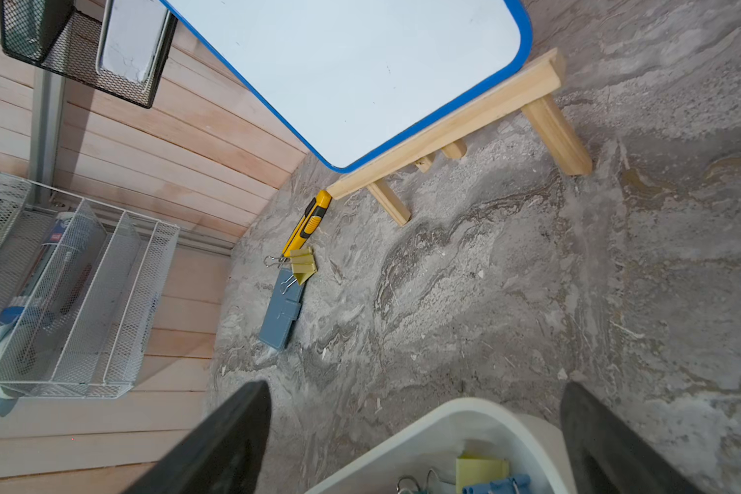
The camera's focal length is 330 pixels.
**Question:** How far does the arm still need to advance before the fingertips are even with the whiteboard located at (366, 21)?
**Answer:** Still 6.6 in.

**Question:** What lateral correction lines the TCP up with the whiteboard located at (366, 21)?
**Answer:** Probably 1.2 in left.

